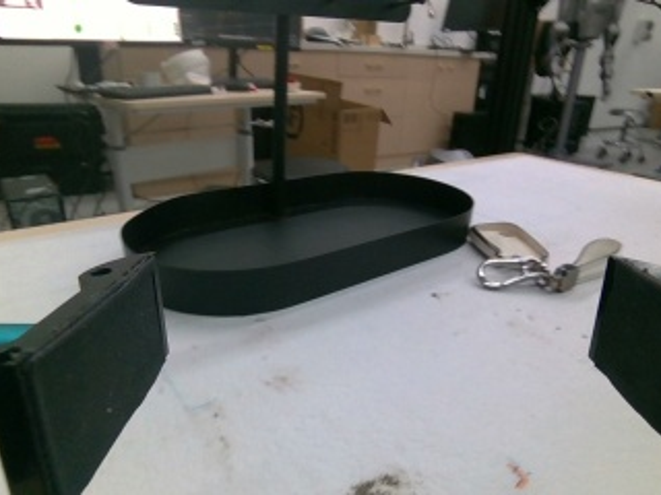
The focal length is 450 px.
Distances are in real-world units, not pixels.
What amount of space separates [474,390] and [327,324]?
0.088 m

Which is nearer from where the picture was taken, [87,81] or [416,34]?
[87,81]

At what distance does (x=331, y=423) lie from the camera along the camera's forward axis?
0.626 feet

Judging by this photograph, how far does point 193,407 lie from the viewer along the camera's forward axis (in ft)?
0.644

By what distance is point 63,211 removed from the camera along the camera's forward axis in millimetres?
1514

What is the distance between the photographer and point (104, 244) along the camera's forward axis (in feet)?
1.222

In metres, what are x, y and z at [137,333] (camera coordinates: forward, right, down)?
(0.079, -0.034, 0.015)

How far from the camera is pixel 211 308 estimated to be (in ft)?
0.863

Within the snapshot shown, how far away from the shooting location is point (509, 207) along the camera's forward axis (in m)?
0.485

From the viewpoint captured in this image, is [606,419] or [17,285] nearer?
[606,419]

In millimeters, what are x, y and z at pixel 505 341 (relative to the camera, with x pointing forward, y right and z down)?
(252, 99, 53)

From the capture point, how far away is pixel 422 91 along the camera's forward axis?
332.9 cm

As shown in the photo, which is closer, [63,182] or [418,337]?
[418,337]

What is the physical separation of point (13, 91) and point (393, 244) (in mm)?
3090

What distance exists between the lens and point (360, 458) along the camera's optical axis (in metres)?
0.174

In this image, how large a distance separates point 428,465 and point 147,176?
1.925 metres

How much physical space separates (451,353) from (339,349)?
0.196ft

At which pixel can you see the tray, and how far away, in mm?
(308,242), 374 mm
